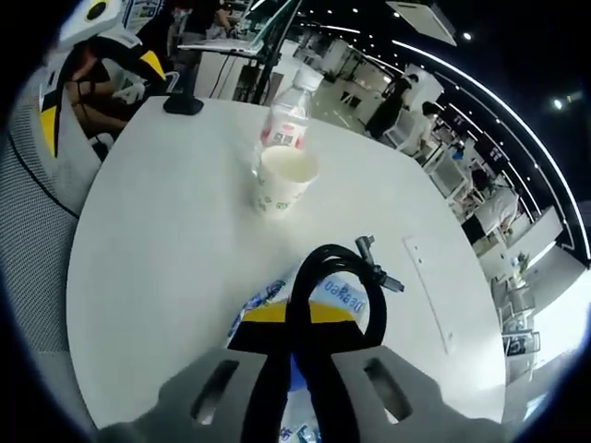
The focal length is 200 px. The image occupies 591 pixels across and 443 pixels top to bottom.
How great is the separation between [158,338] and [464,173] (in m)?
2.377

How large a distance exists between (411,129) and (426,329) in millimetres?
2565

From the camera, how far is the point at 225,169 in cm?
29.1

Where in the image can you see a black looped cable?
(325, 268)

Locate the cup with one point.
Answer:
[282,179]

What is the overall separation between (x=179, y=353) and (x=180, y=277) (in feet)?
0.267

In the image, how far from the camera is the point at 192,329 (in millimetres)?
148

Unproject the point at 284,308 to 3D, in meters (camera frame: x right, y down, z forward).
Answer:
(-0.008, 0.050, 0.099)

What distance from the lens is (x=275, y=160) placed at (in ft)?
0.764

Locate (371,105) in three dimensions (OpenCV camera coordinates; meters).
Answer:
(1.574, -2.431, 3.497)

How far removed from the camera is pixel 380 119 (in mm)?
2902

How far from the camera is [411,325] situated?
252 millimetres

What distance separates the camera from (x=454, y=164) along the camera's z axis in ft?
5.163

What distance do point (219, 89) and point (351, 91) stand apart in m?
3.947

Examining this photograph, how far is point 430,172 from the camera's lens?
192.8 cm

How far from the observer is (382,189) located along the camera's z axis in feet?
1.551

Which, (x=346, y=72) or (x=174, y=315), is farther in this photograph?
(x=346, y=72)

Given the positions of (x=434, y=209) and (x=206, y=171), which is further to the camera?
(x=434, y=209)

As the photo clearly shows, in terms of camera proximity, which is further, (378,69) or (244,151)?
(378,69)
